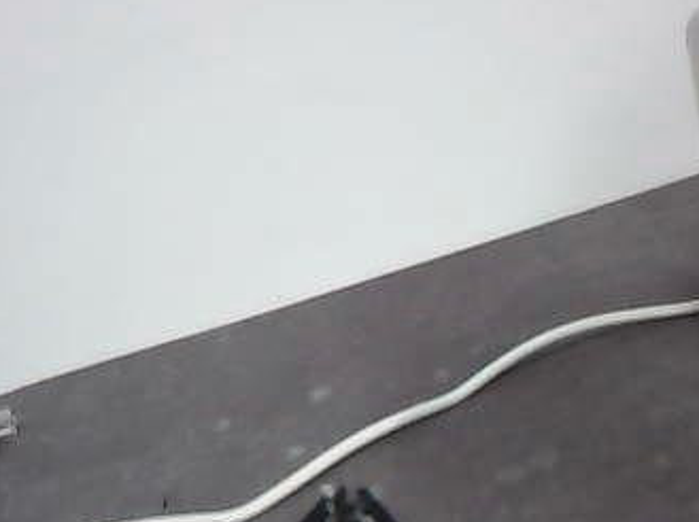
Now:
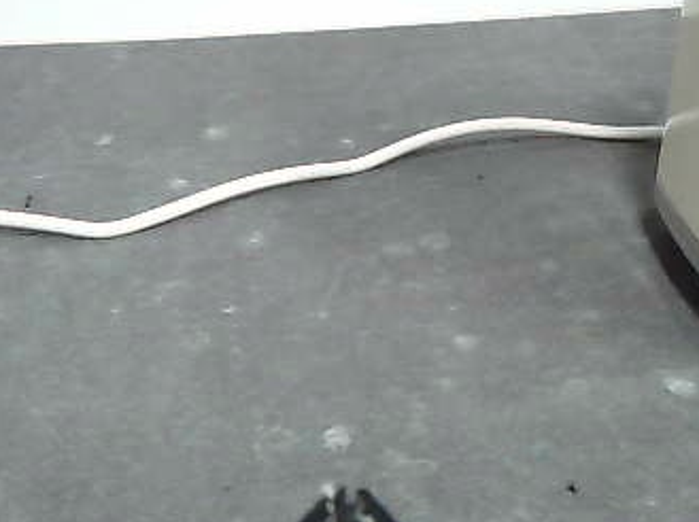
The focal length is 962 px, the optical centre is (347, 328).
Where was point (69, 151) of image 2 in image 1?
[193, 444]
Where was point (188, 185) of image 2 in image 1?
[304, 453]
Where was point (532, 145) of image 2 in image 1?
[618, 337]
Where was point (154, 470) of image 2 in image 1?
out of view
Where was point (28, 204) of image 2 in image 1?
[166, 506]
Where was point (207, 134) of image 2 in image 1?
[313, 397]
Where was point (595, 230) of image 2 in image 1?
out of view
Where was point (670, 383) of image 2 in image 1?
out of view
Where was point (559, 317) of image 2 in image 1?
[684, 513]
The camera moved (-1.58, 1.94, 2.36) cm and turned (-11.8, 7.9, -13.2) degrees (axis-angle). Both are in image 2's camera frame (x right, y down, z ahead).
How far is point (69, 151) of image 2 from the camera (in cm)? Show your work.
Same point in image 1: (193, 444)
Lens distortion: small
With the camera's turn undone = (193, 444) rotated by (11.8, -7.9, 13.2) degrees = (53, 192)
Parallax in y = 192 - 151 = 41 px
Pixels from centre = 192 - 328 = -136 px
Depth = (focal length * move down - pixels from centre * move ahead) / parallax = (962 * 1.94 - (-136) * 2.36) / 41 = (1866.28 - (-320.96)) / 41 = 2187.24 / 41 = 53.3 cm
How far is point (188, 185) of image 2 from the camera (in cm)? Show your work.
Same point in image 1: (304, 453)
Lens distortion: small
With the camera's turn undone = (304, 453) rotated by (11.8, -7.9, 13.2) degrees = (166, 227)
Parallax in y = 227 - 185 = 42 px
Pixels from centre = 227 - 328 = -101 px
Depth = (focal length * move down - pixels from centre * move ahead) / parallax = (962 * 1.94 - (-101) * 2.36) / 42 = (1866.28 - (-238.36)) / 42 = 2104.64 / 42 = 50.1 cm
